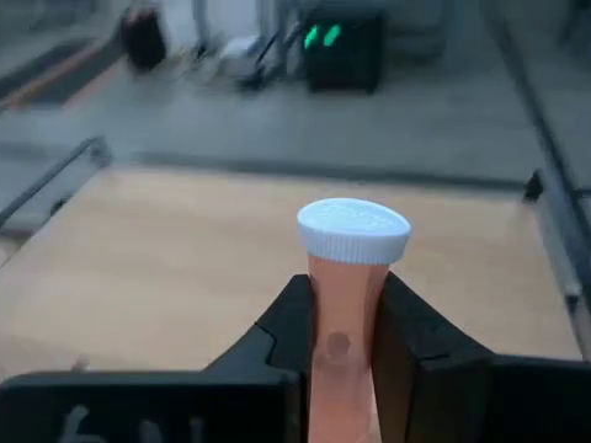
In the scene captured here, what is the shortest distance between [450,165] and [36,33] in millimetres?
3659

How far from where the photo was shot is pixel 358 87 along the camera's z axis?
100.68 inches

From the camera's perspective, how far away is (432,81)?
8.609ft

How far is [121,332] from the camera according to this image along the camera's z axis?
0.44 meters

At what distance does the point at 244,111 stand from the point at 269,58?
522 millimetres

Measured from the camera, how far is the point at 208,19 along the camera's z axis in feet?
9.26

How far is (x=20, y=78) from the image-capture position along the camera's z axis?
2784 mm

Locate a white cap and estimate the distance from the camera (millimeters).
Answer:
(351, 234), 88 millimeters

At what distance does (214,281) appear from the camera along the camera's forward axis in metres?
0.48

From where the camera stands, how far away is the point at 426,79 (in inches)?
104.77

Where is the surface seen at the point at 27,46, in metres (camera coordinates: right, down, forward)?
(-2.202, -1.442, 3.250)

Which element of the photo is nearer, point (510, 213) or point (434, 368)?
point (434, 368)

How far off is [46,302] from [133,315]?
12.0 centimetres

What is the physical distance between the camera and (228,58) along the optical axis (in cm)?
274.4

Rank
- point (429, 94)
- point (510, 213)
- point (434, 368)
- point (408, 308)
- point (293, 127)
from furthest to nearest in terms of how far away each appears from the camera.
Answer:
1. point (429, 94)
2. point (293, 127)
3. point (510, 213)
4. point (408, 308)
5. point (434, 368)

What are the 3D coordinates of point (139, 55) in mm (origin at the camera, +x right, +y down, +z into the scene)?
(-1118, -1188, 2854)

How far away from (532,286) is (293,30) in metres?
2.52

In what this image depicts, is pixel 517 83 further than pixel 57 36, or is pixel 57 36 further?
pixel 57 36
